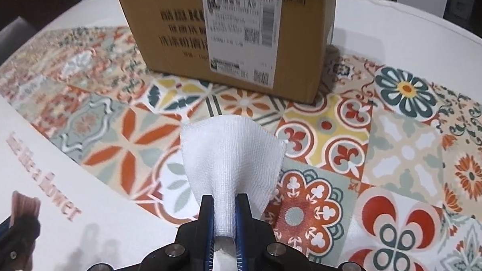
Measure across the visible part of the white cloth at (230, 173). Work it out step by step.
Actual span ~ 5.7 cm
Endpoints: (191, 187), (282, 157)
Span in the image = sqrt((282 - 191)**2 + (187 - 157)**2) = 96 px
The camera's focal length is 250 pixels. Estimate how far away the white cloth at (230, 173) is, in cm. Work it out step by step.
Depth = focal length * actual span / span in the image = 250 * 5.7 / 96 = 14.8 cm
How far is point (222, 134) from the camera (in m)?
0.146
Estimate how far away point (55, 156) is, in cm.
26.6
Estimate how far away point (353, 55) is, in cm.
29.3
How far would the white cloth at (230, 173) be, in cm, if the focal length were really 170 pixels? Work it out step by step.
Depth = focal length * actual span / span in the image = 170 * 5.7 / 96 = 10.1 cm
